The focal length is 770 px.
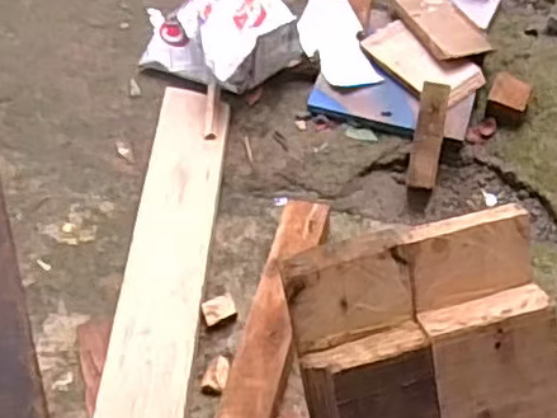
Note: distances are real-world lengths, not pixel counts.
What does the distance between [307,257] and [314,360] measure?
0.046 m

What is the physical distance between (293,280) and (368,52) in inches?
36.82

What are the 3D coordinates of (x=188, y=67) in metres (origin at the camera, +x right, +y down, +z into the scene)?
(-0.133, -0.219, 1.239)

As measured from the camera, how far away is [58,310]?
102.4 centimetres

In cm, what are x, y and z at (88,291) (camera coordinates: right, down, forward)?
(-23.4, 10.4, 104.4)

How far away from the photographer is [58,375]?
97.0cm

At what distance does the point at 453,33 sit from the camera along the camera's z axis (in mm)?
1207

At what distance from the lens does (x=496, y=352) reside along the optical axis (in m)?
0.342

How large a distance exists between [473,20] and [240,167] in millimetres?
483

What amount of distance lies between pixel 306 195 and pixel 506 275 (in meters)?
0.774

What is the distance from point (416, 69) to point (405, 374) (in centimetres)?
92.9

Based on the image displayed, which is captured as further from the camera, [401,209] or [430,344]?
[401,209]

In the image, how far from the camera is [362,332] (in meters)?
0.351

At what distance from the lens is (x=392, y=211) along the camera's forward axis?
1.119 metres

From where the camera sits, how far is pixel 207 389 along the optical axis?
3.094 ft

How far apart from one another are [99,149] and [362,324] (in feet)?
2.995

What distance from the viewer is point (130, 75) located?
50.46 inches

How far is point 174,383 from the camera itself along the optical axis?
929 mm

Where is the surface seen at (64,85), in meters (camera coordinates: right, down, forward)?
(-0.327, -0.194, 1.292)
